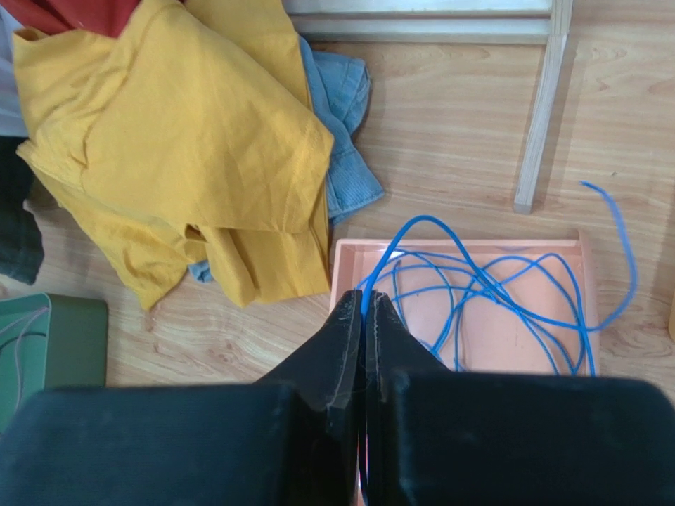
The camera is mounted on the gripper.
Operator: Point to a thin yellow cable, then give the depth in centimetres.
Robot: Thin yellow cable not visible.
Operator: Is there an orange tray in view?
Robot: Yes.
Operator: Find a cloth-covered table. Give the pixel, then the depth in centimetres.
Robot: Not visible.
